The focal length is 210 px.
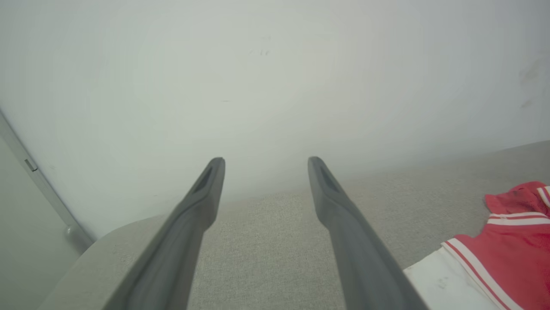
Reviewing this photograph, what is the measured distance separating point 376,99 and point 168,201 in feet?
2.155

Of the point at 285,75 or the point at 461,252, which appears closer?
the point at 461,252

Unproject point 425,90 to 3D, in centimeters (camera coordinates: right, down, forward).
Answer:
(39.7, -15.3, 54.4)

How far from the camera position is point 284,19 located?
1.524ft

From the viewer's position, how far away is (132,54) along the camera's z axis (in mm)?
468

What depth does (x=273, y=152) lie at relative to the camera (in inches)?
22.93

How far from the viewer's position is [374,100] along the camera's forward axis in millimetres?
546

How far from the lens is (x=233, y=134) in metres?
0.557

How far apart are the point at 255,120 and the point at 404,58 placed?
0.399 metres

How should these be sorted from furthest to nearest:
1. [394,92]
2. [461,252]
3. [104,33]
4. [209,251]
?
1. [394,92]
2. [104,33]
3. [209,251]
4. [461,252]

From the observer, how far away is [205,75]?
496 mm

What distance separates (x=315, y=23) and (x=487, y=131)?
612mm

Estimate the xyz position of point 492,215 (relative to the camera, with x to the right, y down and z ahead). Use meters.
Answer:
(0.300, 0.092, 0.274)

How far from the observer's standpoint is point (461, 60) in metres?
0.521

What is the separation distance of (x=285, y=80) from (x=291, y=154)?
0.200m

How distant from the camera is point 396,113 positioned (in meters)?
0.564

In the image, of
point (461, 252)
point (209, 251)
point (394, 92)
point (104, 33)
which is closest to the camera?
point (461, 252)

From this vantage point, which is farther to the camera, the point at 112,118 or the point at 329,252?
the point at 112,118

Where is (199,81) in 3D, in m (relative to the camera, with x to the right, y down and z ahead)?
(-0.180, -0.159, 0.500)

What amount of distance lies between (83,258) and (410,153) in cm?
79.7

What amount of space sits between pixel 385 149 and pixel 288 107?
30.9cm

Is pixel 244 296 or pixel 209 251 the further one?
pixel 209 251

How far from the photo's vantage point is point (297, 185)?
626 mm
